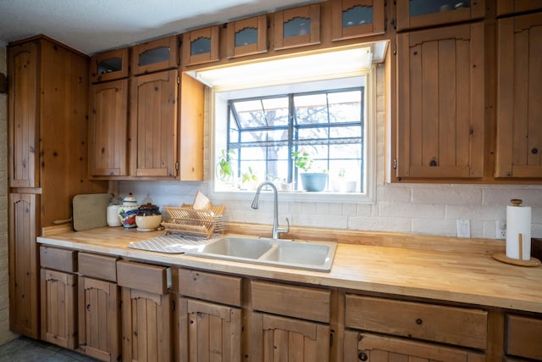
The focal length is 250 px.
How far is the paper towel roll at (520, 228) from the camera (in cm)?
128.1
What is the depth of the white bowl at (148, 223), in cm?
205.5
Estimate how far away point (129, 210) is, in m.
2.158
